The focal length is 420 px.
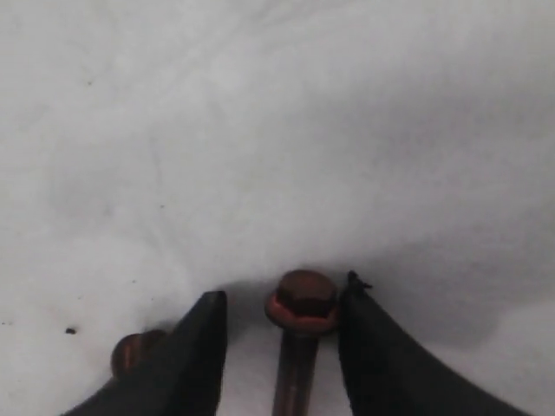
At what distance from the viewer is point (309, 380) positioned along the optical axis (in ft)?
0.38

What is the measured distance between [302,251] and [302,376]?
3.3cm

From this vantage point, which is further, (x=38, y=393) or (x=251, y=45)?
(x=38, y=393)

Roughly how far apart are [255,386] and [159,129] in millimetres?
81

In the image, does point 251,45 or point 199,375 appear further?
point 251,45

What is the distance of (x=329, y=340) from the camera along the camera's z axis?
0.402 feet

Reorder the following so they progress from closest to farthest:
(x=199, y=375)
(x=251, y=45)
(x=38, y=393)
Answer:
(x=199, y=375)
(x=251, y=45)
(x=38, y=393)

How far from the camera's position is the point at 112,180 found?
12.1 centimetres

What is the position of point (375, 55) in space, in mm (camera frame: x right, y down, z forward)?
(24, -35, 110)

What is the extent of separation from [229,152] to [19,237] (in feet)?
0.22

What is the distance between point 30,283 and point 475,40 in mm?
142

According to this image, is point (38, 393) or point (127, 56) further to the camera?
point (38, 393)

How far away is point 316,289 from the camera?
0.363ft

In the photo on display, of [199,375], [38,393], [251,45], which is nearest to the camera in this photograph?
[199,375]

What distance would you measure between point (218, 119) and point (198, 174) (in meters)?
0.02

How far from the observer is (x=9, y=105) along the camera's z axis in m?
0.12

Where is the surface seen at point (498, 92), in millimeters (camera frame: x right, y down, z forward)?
(54, -25, 108)

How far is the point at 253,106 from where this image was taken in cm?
11.5

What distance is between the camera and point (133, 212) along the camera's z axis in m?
0.12

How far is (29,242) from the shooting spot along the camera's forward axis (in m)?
0.13

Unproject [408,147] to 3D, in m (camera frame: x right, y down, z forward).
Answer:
(0.034, -0.011, 0.113)

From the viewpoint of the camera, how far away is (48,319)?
5.23 inches

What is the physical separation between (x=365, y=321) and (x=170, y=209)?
0.06 meters
